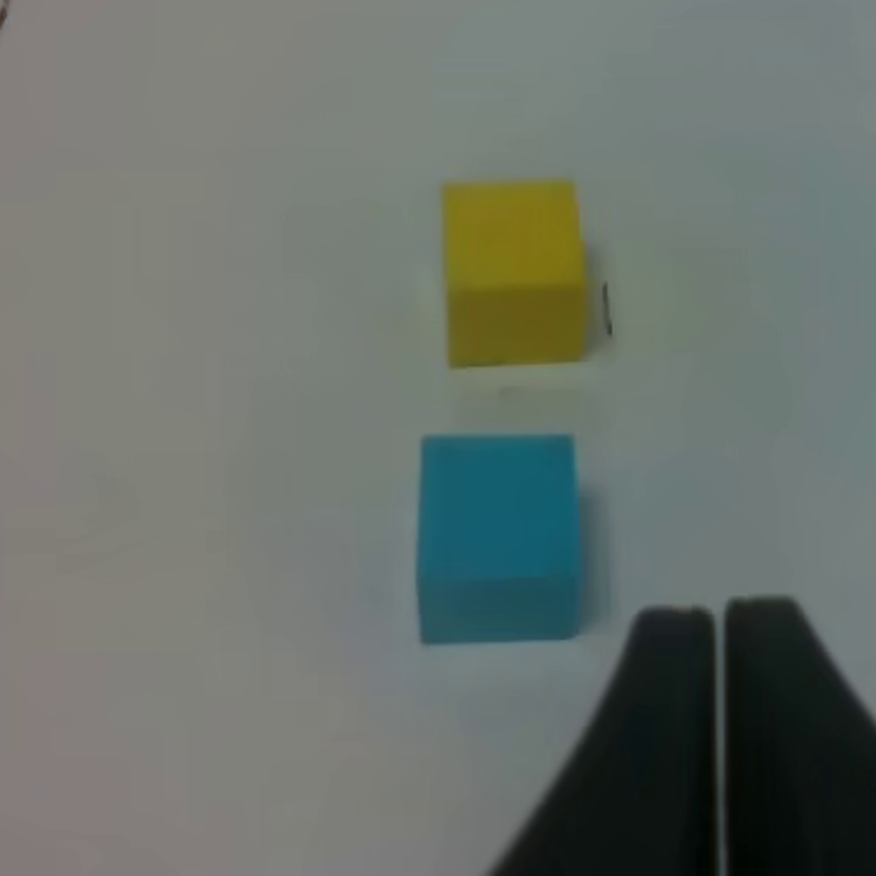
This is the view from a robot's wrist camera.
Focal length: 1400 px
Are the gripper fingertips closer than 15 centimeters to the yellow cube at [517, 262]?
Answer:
No.
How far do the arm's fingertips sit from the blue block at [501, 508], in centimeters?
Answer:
22.7 centimeters.
